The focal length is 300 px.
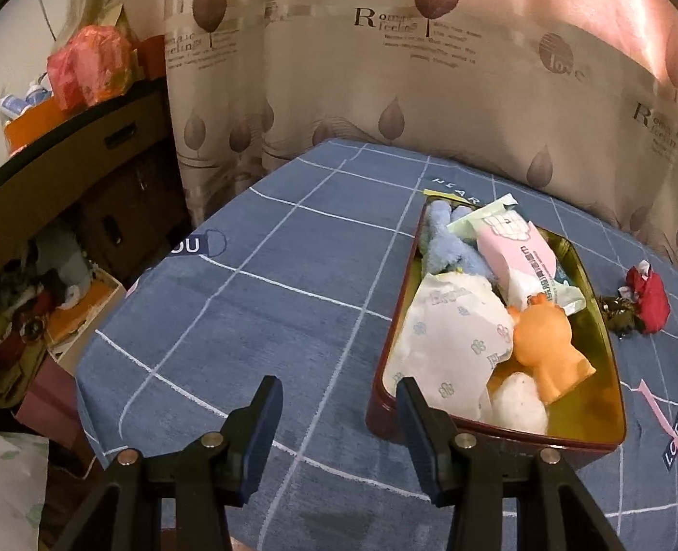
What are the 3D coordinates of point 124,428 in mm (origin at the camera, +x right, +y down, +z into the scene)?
(-149, 101, 144)

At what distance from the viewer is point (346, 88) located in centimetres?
48.1

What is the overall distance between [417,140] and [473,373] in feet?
1.55

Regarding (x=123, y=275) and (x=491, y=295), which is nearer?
(x=491, y=295)

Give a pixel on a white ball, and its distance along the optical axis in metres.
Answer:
(520,400), 0.137 metres

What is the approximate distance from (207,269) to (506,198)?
304 mm

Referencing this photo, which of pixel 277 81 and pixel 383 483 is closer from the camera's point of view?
pixel 383 483

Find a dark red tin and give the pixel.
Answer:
(389, 356)

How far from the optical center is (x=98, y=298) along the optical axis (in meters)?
0.59

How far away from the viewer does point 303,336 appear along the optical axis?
0.695 feet

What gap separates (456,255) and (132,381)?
0.27 meters

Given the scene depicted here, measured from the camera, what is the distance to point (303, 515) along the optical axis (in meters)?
0.12

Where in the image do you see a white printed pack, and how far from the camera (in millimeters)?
(445, 346), 153 millimeters

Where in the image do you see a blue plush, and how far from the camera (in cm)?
(445, 250), 22.5 cm

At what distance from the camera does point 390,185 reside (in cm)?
40.5

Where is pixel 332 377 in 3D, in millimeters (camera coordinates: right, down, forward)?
(-4, 67, 188)

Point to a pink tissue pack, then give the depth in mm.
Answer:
[522,255], 209 mm

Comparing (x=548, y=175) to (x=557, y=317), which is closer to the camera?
(x=557, y=317)

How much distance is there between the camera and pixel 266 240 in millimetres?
300

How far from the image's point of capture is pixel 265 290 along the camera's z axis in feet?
0.81

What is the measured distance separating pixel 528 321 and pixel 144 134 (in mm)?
803

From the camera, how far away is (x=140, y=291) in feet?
0.76

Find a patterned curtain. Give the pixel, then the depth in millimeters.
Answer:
(392, 91), 452 millimeters
